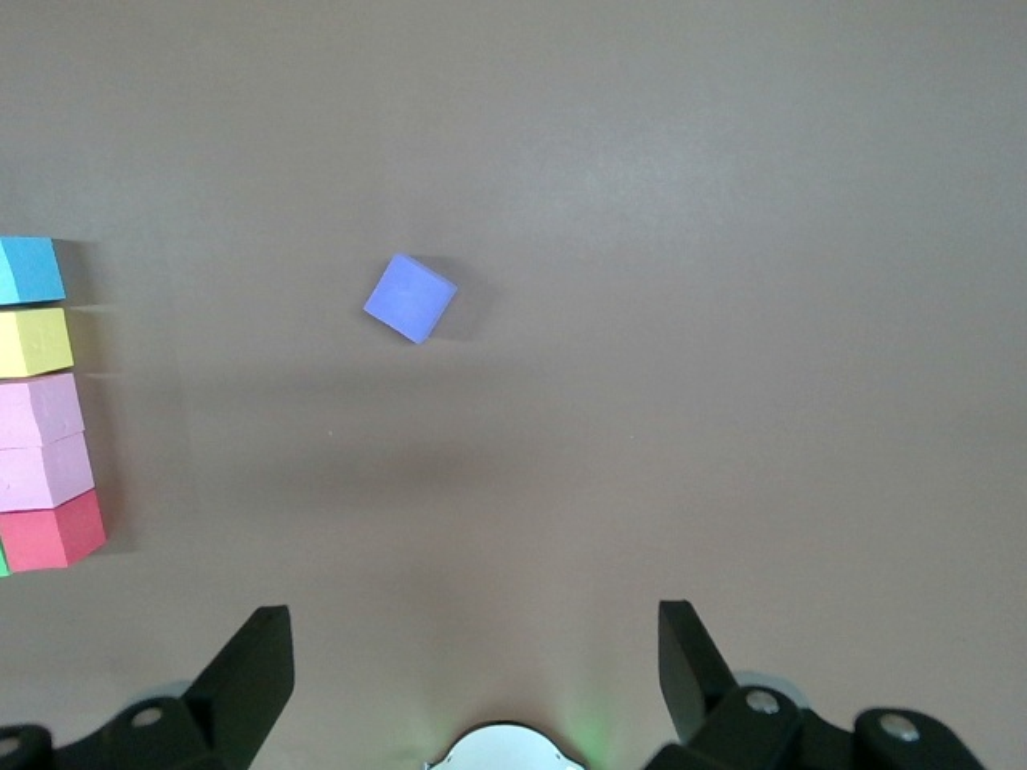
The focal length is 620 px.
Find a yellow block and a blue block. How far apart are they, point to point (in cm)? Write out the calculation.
Yellow block: at (34, 336), depth ≈ 57.7 cm
Blue block: at (411, 295), depth ≈ 55.7 cm
Gap across the image ≈ 36.0 cm
Depth gap = 57.7 − 55.7 = 2.0 cm
Straight-line distance = √(gap across the image² + depth gap²) = √(36.0² + 2.0²) = 36.1 cm
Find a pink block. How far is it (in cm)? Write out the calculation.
Pixel: (40, 477)
Edge pixels: (36, 449), (49, 507)
Span in the image = √((49 − 36)² + (507 − 449)²) = 59 px
True span ≈ 5.8 cm
Depth = focal length × true span ÷ span in the image = 620 × 5.8 ÷ 59 = 60.9 cm
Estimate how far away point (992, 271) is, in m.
0.601
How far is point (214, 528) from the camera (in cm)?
67.1
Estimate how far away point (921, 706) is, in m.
0.700
